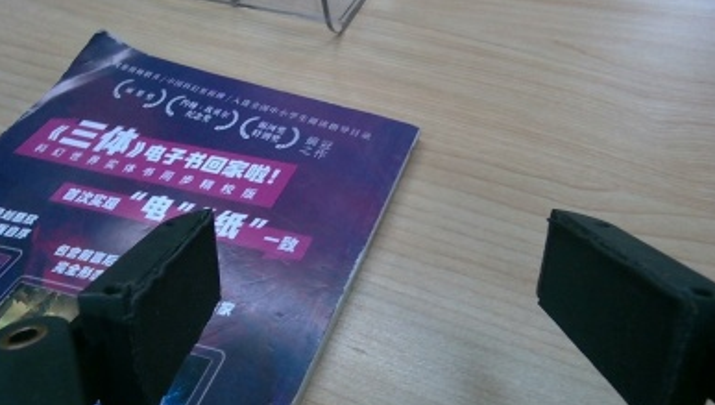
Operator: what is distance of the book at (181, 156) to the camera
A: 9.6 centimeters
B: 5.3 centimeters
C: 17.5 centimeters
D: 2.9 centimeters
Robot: C
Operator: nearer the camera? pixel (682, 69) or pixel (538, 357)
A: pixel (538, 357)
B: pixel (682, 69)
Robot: A
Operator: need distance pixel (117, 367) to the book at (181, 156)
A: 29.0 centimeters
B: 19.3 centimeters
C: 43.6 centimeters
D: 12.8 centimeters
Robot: D
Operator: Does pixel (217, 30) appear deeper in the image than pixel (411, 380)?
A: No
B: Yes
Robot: B
